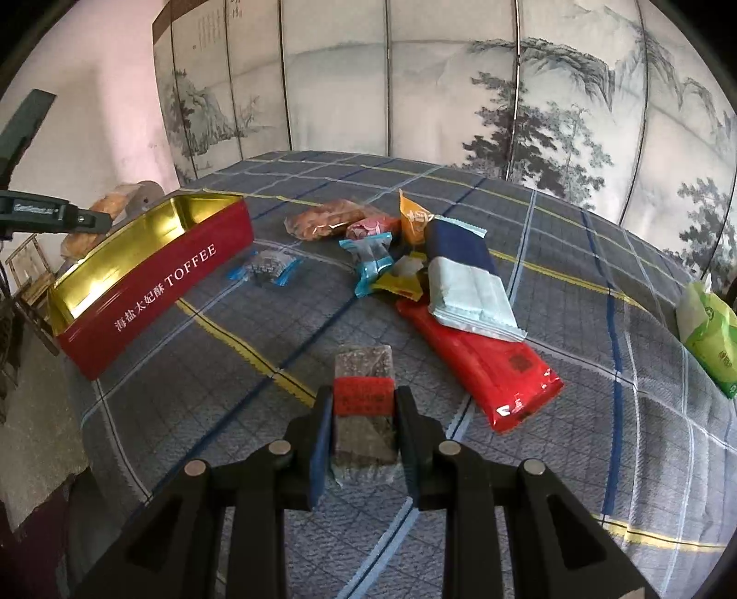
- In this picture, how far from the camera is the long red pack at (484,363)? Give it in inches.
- ~5.8 inches
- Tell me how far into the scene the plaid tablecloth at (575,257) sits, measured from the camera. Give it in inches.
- ~10.3 inches
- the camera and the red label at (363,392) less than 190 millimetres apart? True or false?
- true
